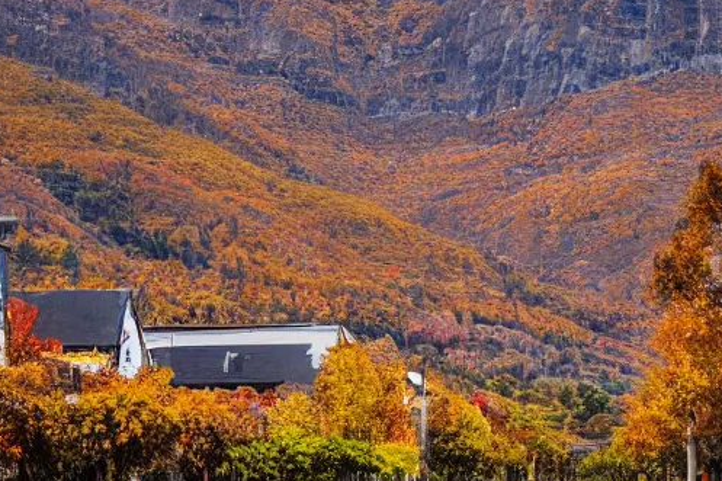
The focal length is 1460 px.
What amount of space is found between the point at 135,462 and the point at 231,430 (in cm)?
838

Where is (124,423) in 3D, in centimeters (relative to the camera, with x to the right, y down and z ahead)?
(-795, 615, 4873)

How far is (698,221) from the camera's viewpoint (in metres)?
45.9

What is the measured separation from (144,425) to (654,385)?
3361 centimetres

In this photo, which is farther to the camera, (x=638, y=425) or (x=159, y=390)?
(x=638, y=425)

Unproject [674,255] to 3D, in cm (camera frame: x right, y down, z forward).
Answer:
(971, 45, 4555)

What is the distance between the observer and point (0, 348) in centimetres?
7863

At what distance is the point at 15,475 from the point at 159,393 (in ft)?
38.4

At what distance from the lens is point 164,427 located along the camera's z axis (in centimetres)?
5049

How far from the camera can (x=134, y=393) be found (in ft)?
170

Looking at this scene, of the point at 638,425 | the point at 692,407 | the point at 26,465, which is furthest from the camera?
the point at 638,425

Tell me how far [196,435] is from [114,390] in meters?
5.27

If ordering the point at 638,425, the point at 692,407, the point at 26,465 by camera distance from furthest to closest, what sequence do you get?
1. the point at 638,425
2. the point at 692,407
3. the point at 26,465

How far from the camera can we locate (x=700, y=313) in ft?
150

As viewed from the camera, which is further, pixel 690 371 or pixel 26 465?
pixel 690 371

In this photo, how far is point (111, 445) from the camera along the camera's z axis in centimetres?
4908

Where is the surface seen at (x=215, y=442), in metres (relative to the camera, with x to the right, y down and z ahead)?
(-5.96, 8.29, 59.65)

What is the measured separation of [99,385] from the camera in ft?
252

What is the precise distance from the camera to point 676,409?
5897 centimetres

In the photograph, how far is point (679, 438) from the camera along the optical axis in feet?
242

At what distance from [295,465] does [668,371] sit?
902 inches

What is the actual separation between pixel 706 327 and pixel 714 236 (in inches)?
114

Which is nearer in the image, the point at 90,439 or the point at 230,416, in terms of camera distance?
the point at 90,439
